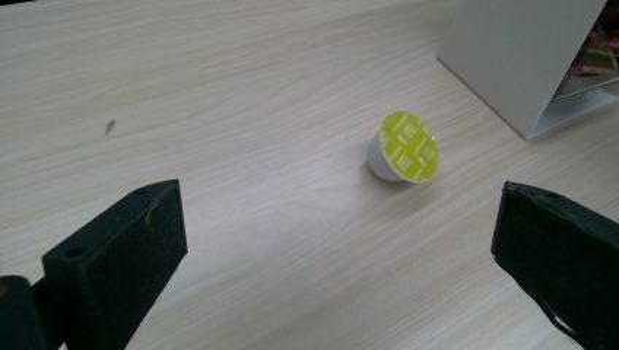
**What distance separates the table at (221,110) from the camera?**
27 centimetres

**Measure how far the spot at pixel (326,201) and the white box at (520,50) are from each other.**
20 centimetres

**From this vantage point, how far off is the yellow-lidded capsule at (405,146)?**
22 centimetres

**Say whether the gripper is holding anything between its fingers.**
No, it's not holding anything.

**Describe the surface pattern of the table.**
It has a pale wood-grain pattern.

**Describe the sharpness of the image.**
Slightly soft and grainy

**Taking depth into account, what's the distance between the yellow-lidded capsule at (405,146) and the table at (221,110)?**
16 centimetres

